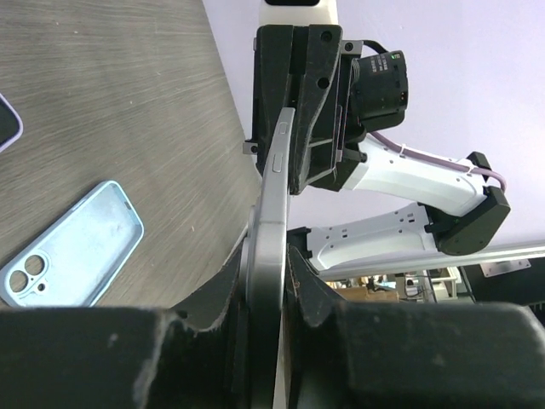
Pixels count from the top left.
Q: How far apart are the jaw tips and the phone at (10, 121)?
A: 0.243 metres
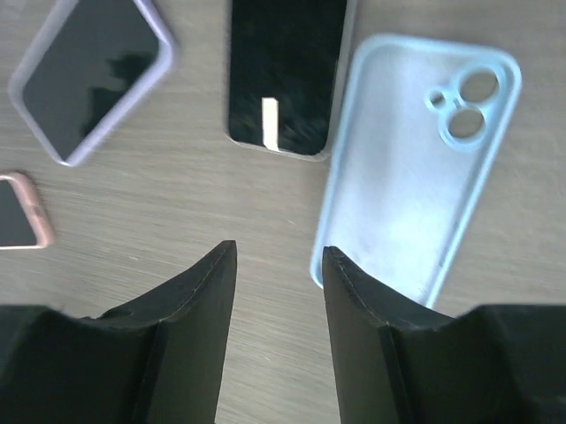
Q: How far apart are the jaw tips and the bare dark phone at (287, 46)?
A: 0.113 metres
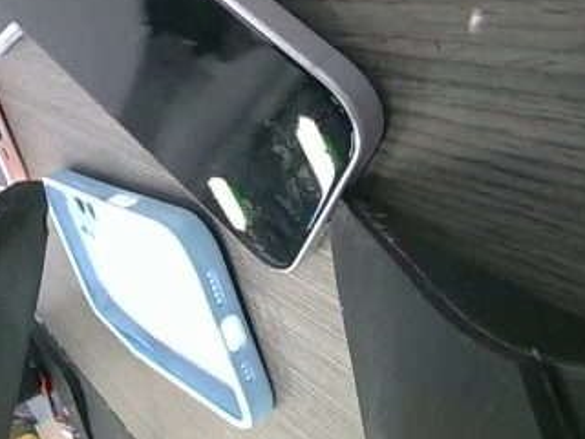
Q: How far apart are the jaw tips and the light blue phone case at (147, 256)?
A: 0.125 metres
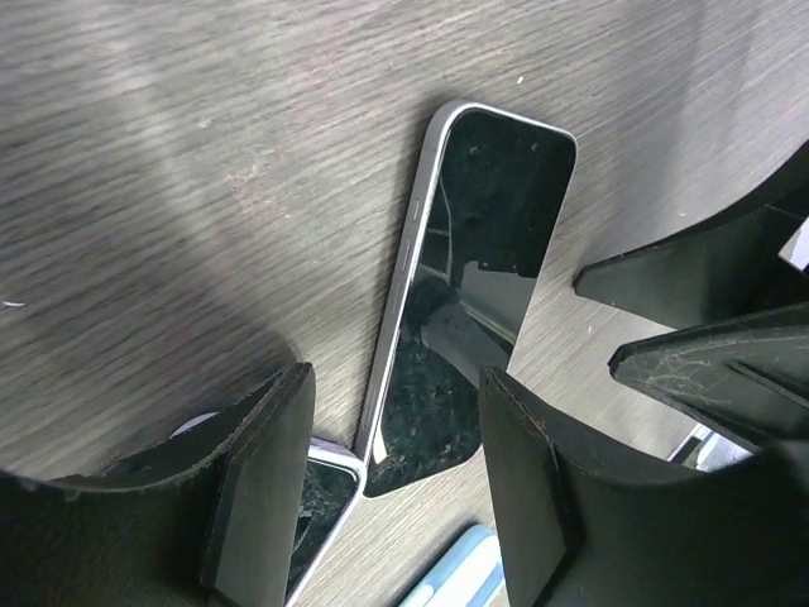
Q: How far apart are the jaw tips and the phone at (496, 167)?
A: 0.071 metres
